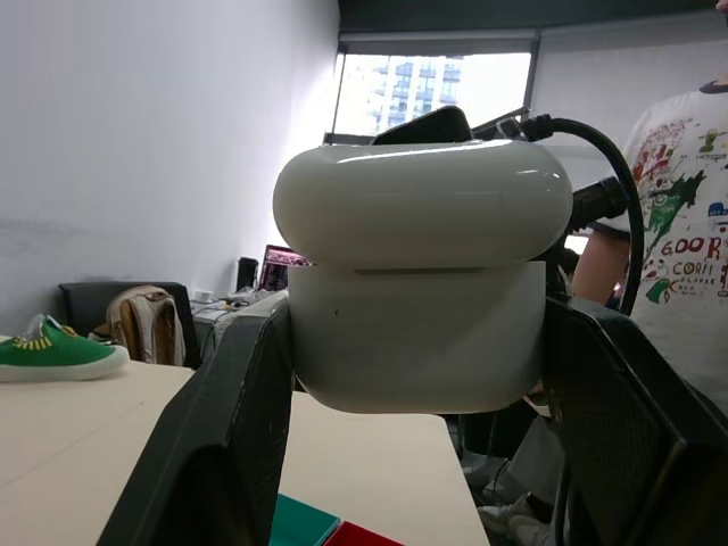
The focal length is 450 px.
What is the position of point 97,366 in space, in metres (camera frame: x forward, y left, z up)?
(0.627, 0.372, -0.127)

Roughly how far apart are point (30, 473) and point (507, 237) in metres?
0.465

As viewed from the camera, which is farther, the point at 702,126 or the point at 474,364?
the point at 702,126

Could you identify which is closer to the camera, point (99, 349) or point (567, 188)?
point (567, 188)

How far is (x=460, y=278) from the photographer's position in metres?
0.086

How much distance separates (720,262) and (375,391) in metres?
0.710

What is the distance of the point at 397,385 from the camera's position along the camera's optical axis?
8.9 centimetres

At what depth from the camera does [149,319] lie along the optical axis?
3.403 ft

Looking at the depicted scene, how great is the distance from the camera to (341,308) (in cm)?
8.9

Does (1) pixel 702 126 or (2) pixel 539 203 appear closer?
(2) pixel 539 203

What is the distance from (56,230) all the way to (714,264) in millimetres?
1217

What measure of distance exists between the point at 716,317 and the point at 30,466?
2.661ft

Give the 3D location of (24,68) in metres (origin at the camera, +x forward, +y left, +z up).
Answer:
(0.863, 0.655, 0.406)

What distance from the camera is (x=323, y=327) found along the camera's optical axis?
3.56 inches

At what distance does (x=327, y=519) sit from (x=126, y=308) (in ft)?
2.784

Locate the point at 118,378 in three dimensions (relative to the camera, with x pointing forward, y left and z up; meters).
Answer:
(0.652, 0.355, -0.148)

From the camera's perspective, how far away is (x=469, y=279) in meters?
0.086

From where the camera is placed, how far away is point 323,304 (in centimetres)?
9.0

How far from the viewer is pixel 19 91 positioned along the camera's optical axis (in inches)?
33.74

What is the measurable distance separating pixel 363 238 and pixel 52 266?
1125 millimetres

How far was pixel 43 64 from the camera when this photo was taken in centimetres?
90.1
